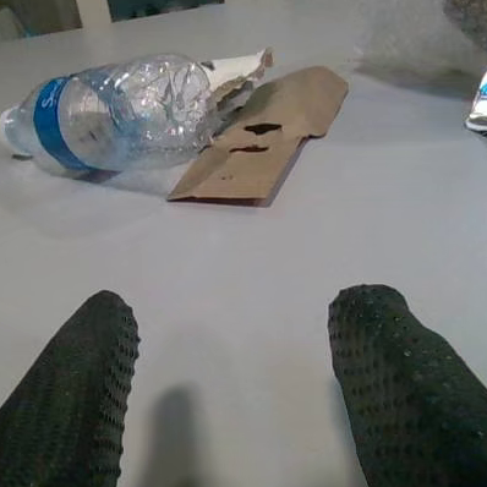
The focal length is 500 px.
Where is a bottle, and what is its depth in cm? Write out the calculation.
Pixel: (140, 113)
Edges: (95, 69), (117, 171)
Size in pixels = √((117 − 95)² + (171 − 69)²) = 104 px
Actual size ≈ 5.1 cm
Distance = focal length × actual size ÷ size in pixels = 500 × 5.1 ÷ 104 = 24.5 cm
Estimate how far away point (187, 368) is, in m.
0.145
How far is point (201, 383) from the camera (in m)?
0.140
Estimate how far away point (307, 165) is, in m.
0.235
